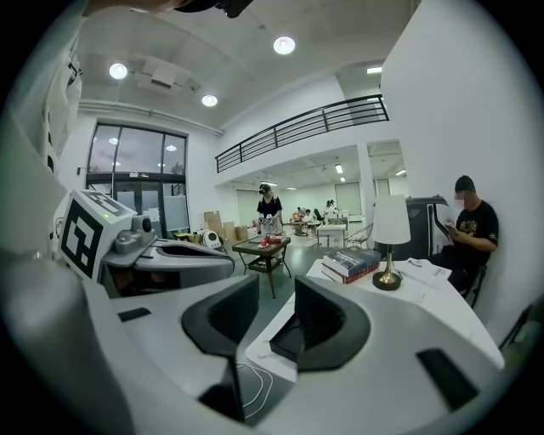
- Point (361, 124) is how far from the camera? Report lengths in feet. Digits only.
= 7.7
- depth from camera for point (317, 145)
Report lengths in feet. Digits only.
= 9.9
- Estimate, in the real 3D scene, the distance from point (337, 276) to point (294, 138). Report lengths in feet. Digits only.
= 12.6
- Estimate depth: point (210, 137). Report lengths in feet. Digits only.
= 15.9
- Which of these is closer to the viewer: point (172, 183) or point (294, 138)?
= point (294, 138)
- How far apart are point (317, 145) and point (210, 137) in real space, point to point? Report lengths in feet. Digits only.
= 15.2
